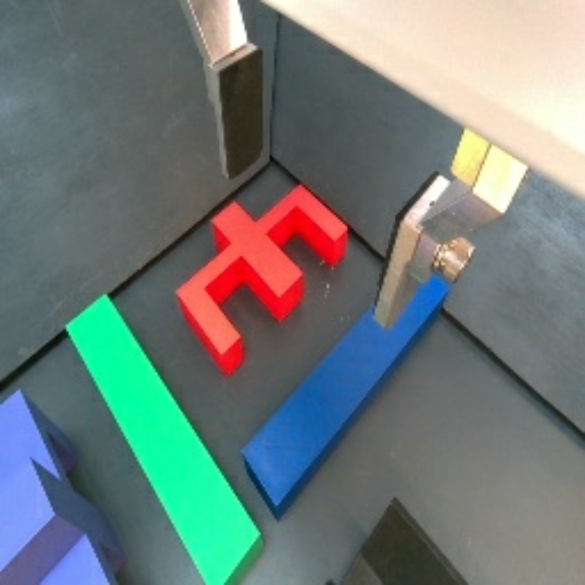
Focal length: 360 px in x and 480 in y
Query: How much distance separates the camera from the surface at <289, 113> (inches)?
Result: Looks like 16.6 inches.
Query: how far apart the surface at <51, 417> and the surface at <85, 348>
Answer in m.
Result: Close to 0.059 meters.
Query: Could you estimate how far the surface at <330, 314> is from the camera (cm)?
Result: The surface at <330, 314> sits about 34.0 centimeters away.
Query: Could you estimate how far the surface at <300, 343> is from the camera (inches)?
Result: About 12.8 inches.
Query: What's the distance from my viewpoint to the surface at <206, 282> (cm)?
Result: It's roughly 32.1 centimeters from the lens.
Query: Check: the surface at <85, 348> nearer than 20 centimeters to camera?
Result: No
